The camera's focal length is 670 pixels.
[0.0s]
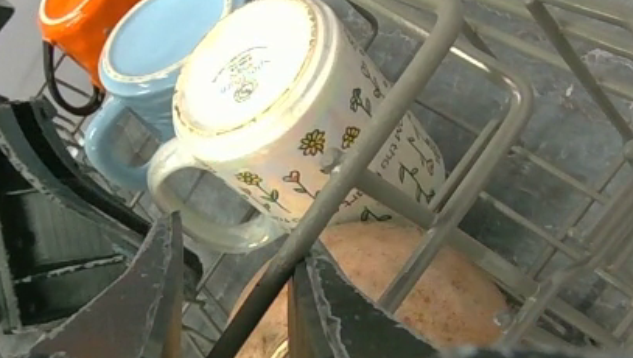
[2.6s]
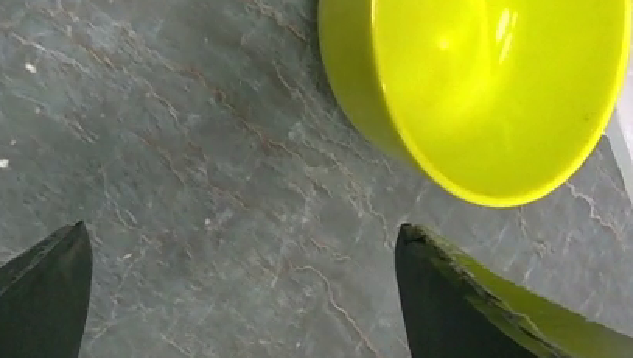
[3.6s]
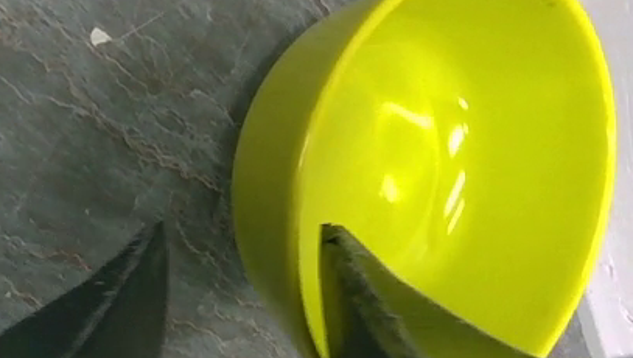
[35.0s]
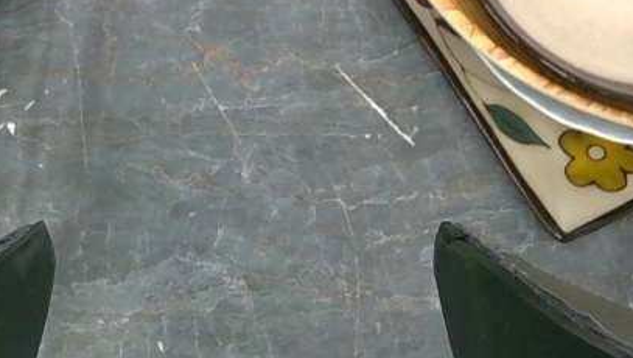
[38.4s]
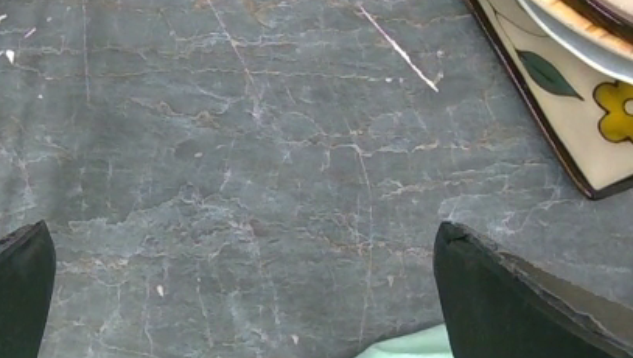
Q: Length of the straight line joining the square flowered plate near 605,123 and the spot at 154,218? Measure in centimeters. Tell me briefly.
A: Looks like 24.7 centimetres.
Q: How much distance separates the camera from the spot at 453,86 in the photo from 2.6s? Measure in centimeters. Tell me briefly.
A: Looks like 24.9 centimetres.
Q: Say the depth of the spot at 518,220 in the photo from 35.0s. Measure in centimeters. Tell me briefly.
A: About 40.2 centimetres.
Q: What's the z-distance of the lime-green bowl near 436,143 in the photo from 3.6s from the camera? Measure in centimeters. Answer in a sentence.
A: That's 20.7 centimetres.
